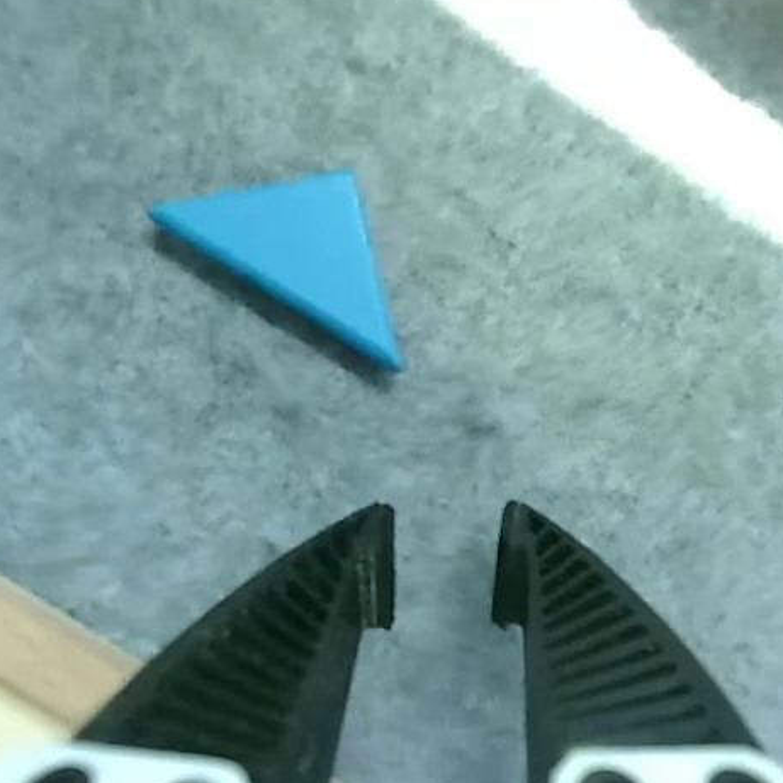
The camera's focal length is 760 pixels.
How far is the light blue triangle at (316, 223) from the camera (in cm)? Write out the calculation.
True span ≈ 2.4 cm
Edges: (272, 294), (349, 172)
Span in the image = √((349 - 272)² + (294 - 172)²) = 144 px
Distance from the camera = focal length × true span / span in the image = 760 × 2.4 / 144 = 12.7 cm
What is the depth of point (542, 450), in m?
0.134
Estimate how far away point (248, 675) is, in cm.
8.7
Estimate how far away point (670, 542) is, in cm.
13.5
